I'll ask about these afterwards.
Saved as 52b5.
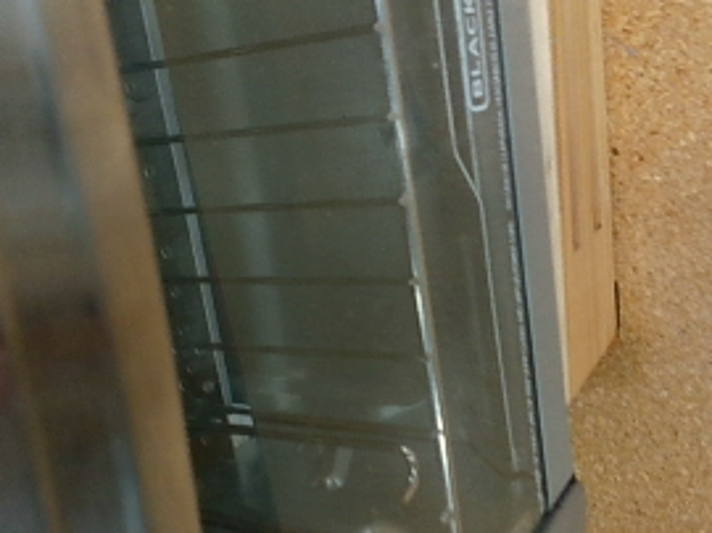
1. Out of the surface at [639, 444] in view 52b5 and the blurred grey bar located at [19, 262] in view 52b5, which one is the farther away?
The surface at [639, 444] in view 52b5.
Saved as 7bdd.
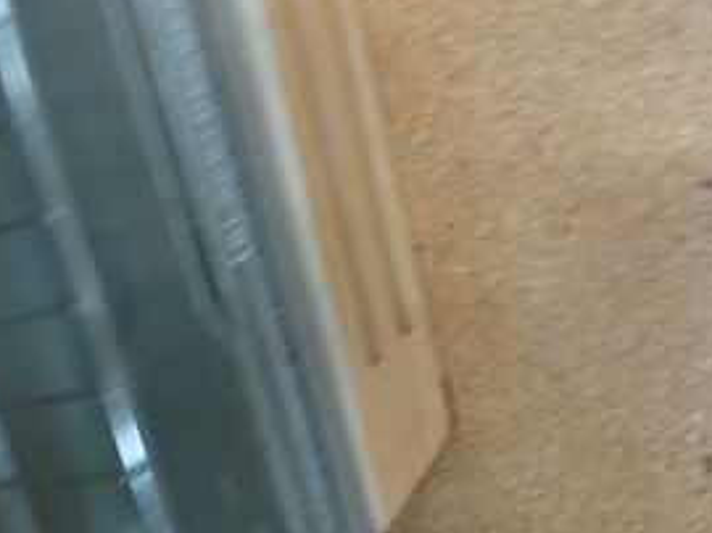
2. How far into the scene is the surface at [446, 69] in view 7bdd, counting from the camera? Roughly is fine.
254 millimeters.
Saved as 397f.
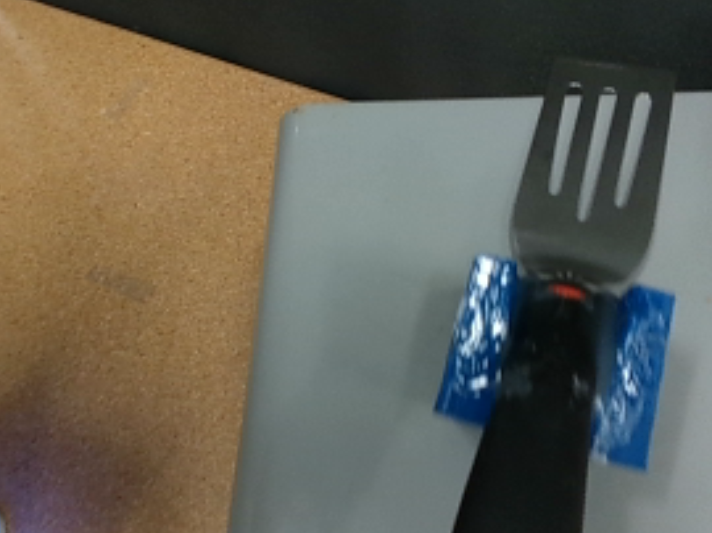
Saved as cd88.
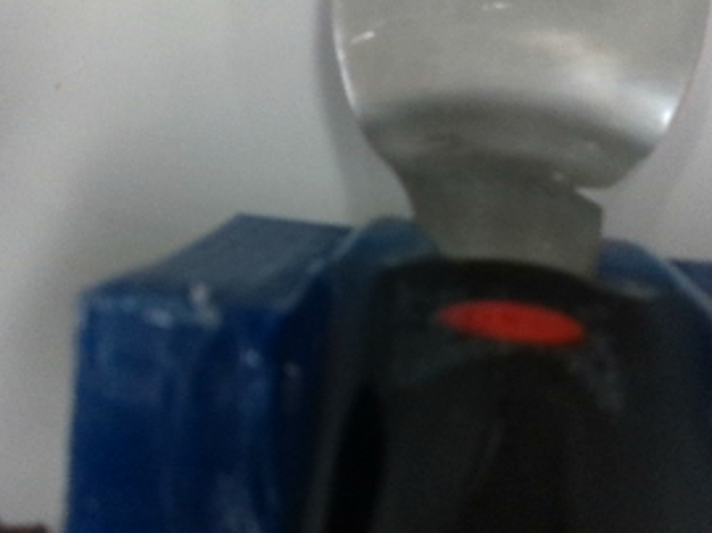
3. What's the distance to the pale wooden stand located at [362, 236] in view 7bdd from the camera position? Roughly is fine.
242 millimeters.
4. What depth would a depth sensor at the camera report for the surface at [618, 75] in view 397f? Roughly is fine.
285 millimeters.
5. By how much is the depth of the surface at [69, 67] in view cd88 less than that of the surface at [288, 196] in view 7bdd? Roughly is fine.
95 millimeters.
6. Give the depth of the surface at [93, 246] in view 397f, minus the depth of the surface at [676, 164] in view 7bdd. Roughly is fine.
333 millimeters.
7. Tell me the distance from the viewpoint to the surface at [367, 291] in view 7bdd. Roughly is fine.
241 millimeters.
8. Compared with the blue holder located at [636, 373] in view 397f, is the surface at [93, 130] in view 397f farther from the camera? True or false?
True.
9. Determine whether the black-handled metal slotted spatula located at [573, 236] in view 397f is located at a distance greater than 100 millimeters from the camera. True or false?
True.
